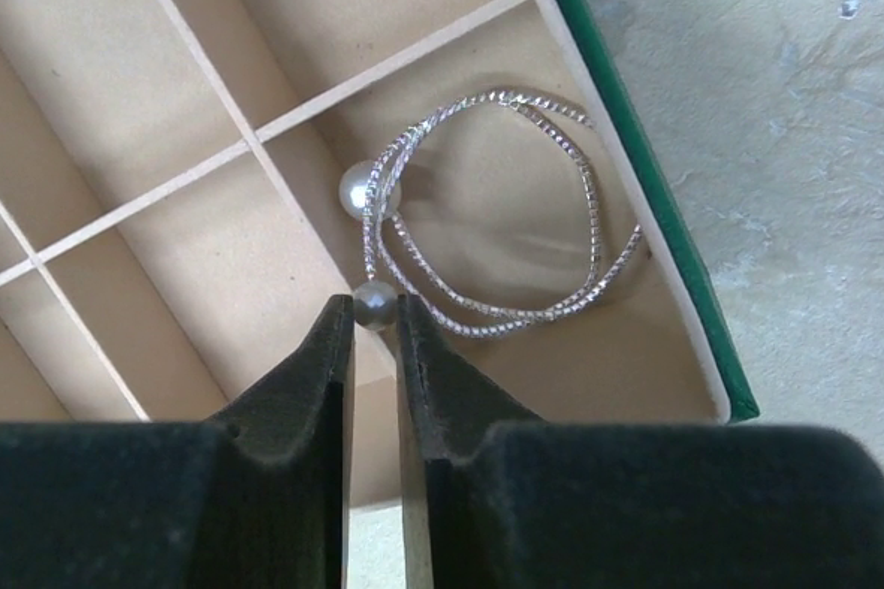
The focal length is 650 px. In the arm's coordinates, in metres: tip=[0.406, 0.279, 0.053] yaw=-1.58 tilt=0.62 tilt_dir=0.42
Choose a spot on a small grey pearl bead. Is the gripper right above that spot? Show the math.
Small grey pearl bead: at (377, 305)
Going straight down, the gripper lands at: (407, 263)
Offset right in the picture: about 0.002 m
Offset up in the picture: about 0.003 m
Picture right, in the arm's axes = (cos(yaw), sin(yaw)) = (cos(-1.58), sin(-1.58)) = (-0.009, -1.000)
Picture up, in the arm's axes = (-sin(yaw), cos(yaw)) = (1.000, -0.009)
Move = offset right * picture right + offset up * picture up = 0.002 * (-0.009, -1.000) + 0.003 * (1.000, -0.009) = (0.003, -0.002) m
Target = tip + move = (0.406, 0.279) + (0.003, -0.002) = (0.409, 0.277) m
Length of the move = sqrt(0.003^2 + (-0.002)^2) = 0.004 m
Lined up (within 0.02 m)? 0.004 < 0.02, so yes
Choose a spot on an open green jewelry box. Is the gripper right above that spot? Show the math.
Open green jewelry box: at (636, 169)
Going straight down, the gripper lands at: (407, 263)
Offset right in the picture: about 0.050 m
Offset up in the picture: about 0.041 m
Picture right, in the arm's axes = (cos(yaw), sin(yaw)) = (cos(-1.58), sin(-1.58)) = (-0.009, -1.000)
Picture up, in the arm's axes = (-sin(yaw), cos(yaw)) = (1.000, -0.009)
Move = offset right * picture right + offset up * picture up = 0.050 * (-0.009, -1.000) + 0.041 * (1.000, -0.009) = (0.041, -0.050) m
Target = tip + move = (0.406, 0.279) + (0.041, -0.050) = (0.447, 0.229) m
Length of the move = sqrt(0.041^2 + (-0.050)^2) = 0.065 m
Lined up (within 0.02 m)? 0.065 >= 0.02, so no
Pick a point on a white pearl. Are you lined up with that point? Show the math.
White pearl: at (368, 192)
Going straight down, the gripper lands at: (407, 263)
Offset right in the picture: about -0.007 m
Offset up in the picture: about 0.022 m
Picture right, in the arm's axes = (cos(yaw), sin(yaw)) = (cos(-1.58), sin(-1.58)) = (-0.009, -1.000)
Picture up, in the arm's axes = (-sin(yaw), cos(yaw)) = (1.000, -0.009)
Move = offset right * picture right + offset up * picture up = -0.007 * (-0.009, -1.000) + 0.022 * (1.000, -0.009) = (0.022, 0.007) m
Target = tip + move = (0.406, 0.279) + (0.022, 0.007) = (0.428, 0.286) m
Length of the move = sqrt(0.022^2 + 0.007^2) = 0.023 m
Lined up (within 0.02 m)? 0.023 >= 0.02, so no
